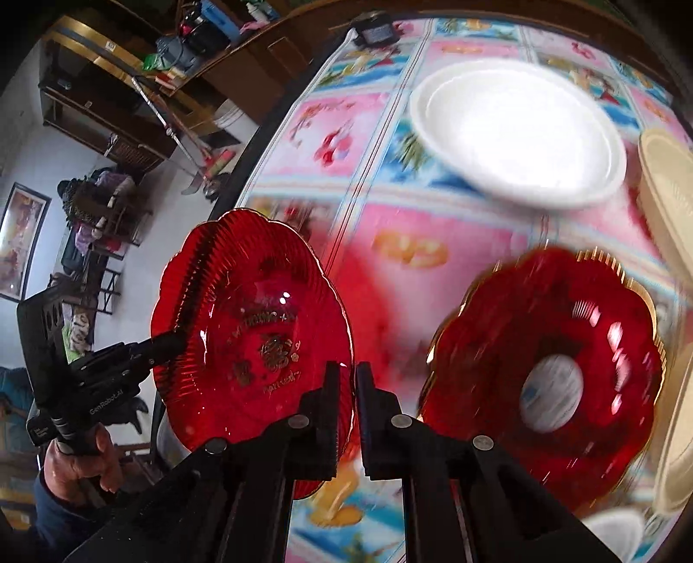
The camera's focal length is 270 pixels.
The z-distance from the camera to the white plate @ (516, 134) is 155mm.
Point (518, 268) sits 127mm from the camera.
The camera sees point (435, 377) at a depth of 136mm.
